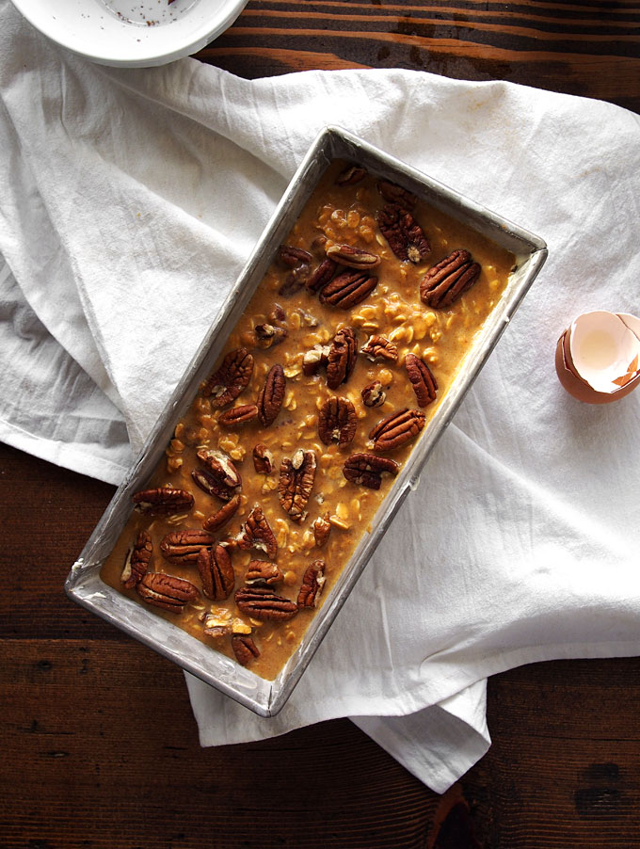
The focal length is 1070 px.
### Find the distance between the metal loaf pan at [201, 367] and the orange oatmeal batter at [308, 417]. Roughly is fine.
Around 2 inches, point to point.

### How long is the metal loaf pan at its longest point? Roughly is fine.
Estimated 10 inches.

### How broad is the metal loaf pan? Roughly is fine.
Maybe 5 inches.

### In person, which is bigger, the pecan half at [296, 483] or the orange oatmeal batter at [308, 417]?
Going with the orange oatmeal batter.

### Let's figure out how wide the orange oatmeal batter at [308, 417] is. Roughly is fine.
I'd estimate 4 inches.

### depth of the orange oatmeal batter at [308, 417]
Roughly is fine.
Its depth is about 21 inches.

